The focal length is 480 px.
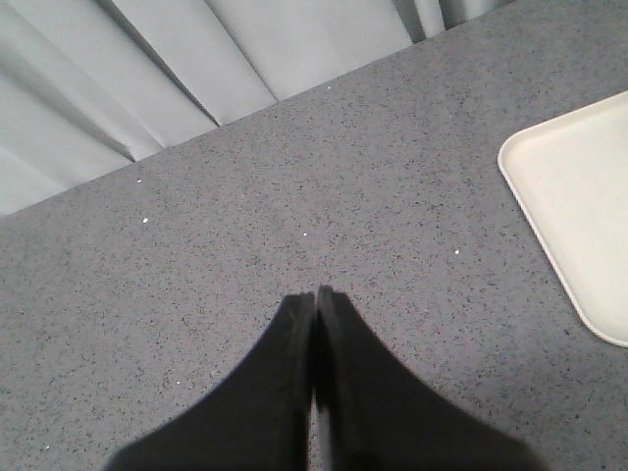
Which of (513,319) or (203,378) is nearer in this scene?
(513,319)

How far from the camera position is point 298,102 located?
63.1cm

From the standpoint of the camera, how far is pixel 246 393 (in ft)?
0.239

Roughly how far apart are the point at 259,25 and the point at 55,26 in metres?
0.218

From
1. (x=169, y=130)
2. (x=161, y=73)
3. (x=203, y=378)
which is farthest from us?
(x=169, y=130)

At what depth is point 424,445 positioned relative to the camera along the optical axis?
60 millimetres

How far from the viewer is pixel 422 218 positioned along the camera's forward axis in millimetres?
469

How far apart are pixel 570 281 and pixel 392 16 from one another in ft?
1.211

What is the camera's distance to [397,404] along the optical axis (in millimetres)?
70

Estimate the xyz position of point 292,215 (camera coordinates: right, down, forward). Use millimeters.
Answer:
(-24, 2, 532)

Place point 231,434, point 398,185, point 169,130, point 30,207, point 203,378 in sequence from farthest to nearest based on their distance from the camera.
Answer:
point 30,207, point 169,130, point 398,185, point 203,378, point 231,434

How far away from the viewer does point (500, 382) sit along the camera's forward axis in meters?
0.366

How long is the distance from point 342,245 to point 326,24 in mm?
275

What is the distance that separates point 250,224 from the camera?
548 millimetres

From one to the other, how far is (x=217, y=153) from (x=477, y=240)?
35.7 centimetres

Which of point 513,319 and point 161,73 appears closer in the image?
point 513,319

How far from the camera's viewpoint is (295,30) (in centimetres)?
58.1

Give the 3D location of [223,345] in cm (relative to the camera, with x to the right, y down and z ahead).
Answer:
(-9.0, 13.0, 47.4)

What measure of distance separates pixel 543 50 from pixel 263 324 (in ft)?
1.364

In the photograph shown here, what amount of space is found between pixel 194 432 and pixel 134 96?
0.598 metres

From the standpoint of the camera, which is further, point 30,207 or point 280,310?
point 30,207

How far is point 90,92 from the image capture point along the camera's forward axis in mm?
600

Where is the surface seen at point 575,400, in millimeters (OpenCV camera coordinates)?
(183, 132, 341)
